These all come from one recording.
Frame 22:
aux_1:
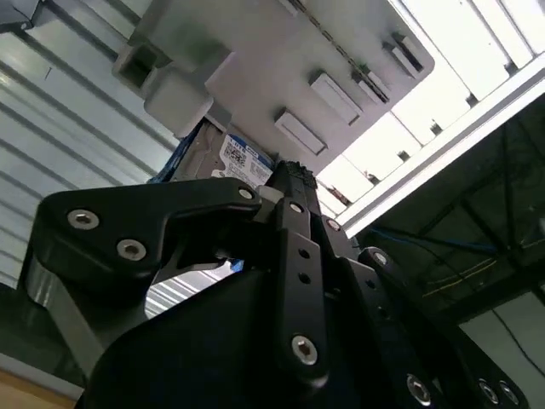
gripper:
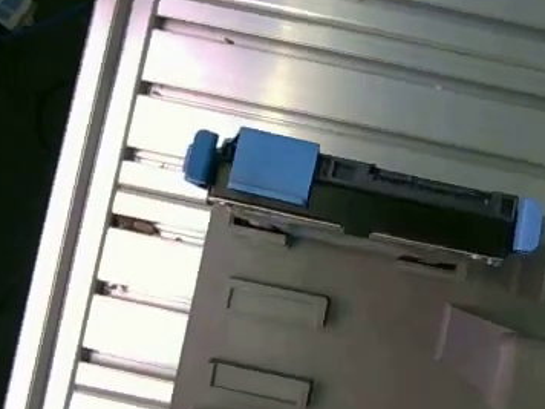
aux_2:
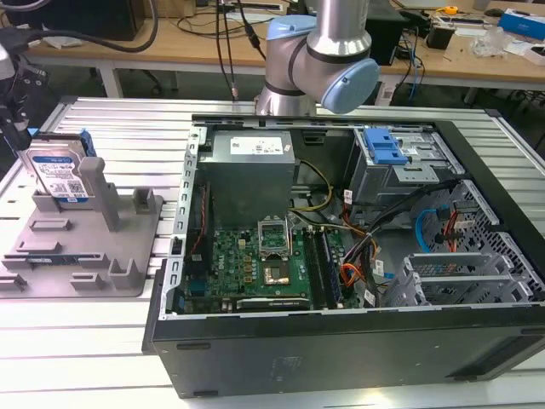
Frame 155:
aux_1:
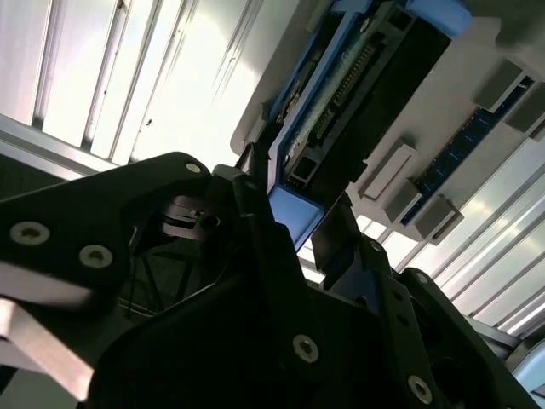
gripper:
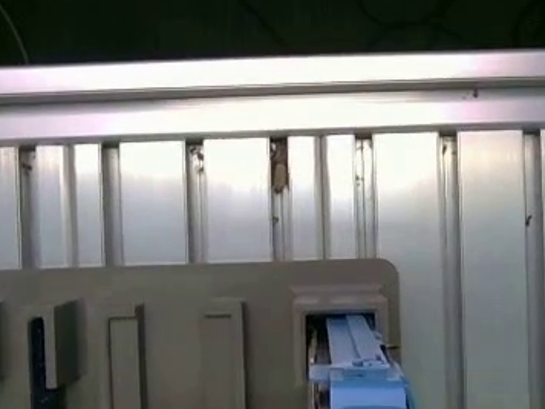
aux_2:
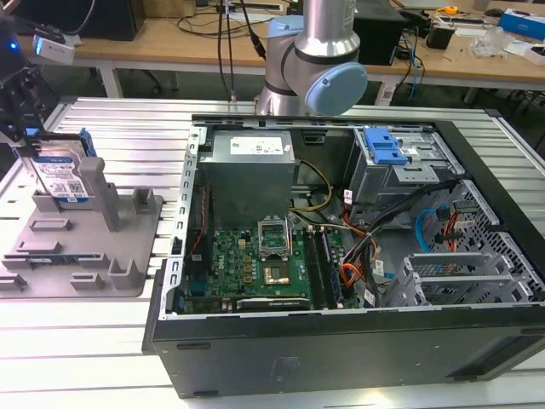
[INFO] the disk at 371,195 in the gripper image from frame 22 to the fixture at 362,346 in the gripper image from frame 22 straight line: 16 centimetres.
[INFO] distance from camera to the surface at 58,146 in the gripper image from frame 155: 30 centimetres.
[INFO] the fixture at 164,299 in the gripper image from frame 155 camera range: 28 centimetres.
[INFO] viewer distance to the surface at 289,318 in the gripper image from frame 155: 28 centimetres.
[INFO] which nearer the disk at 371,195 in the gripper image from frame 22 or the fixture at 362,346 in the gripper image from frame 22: The disk.
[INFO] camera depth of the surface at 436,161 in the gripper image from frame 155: 28 centimetres.
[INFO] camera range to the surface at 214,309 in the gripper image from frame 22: 35 centimetres.
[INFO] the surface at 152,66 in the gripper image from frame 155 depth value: 29 centimetres.
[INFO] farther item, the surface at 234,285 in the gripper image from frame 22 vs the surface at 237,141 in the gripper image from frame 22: The surface at 234,285 in the gripper image from frame 22.
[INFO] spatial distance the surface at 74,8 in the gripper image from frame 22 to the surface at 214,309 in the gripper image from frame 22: 107 centimetres.
